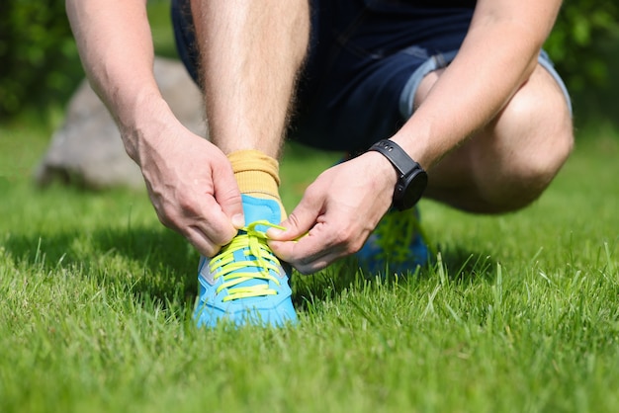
Q1. Camera-to-blue sneaker at (246, 276) range?
A1. 1.2 meters

Q2. Compare the depth of the stone and the ankle sock at (257, 175); which is closer to the camera?
A2. The ankle sock

Q3. How wide does the hand have to open to take the blue sneaker at (246, 276)?
A3. 0.1 meters

Q4. distance between the ankle sock at (257, 175) and the stone at (102, 136)?
A4. 2.1 meters

